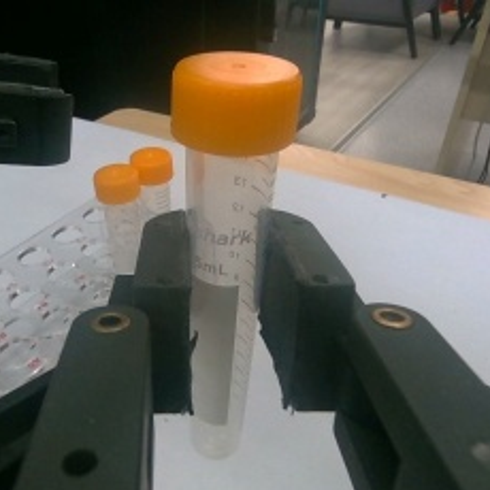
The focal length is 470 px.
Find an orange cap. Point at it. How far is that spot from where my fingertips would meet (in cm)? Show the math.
Where the fingertips would meet: pixel (228, 282), depth ≈ 11.2 cm
Orange cap: pixel (237, 88), depth ≈ 6.2 cm
Forward = object depth − fingertip depth = 6.2 − 11.2 = -5.0 cm
Right of the fingertips ≈ -0.3 cm
Down from the fingertips ≈ -2.9 cm
Straight-line distance = √(forward² + right² + down²) = √((-5.0)² + (-0.3)² + (-2.9)²) = 5.8 cm
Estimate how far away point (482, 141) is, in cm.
148.0
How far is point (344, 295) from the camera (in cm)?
6.7
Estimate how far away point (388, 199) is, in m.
0.41
